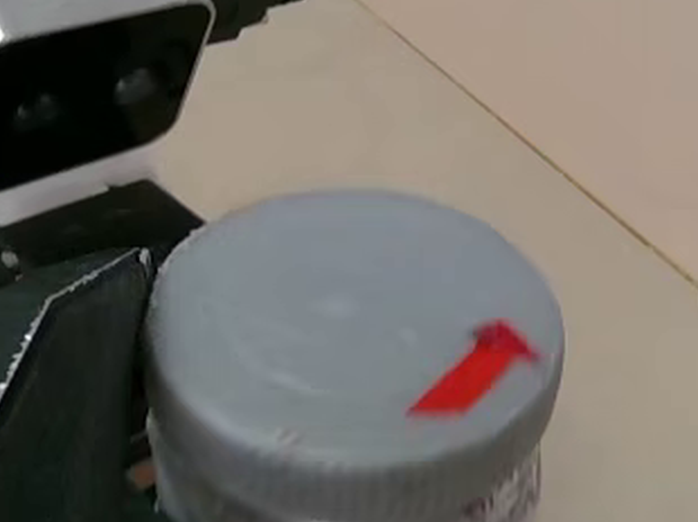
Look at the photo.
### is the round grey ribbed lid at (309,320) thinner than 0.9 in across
Nope

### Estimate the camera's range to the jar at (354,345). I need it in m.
0.095

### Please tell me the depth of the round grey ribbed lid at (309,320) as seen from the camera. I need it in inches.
3.7

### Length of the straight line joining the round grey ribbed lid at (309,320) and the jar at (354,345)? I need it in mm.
5

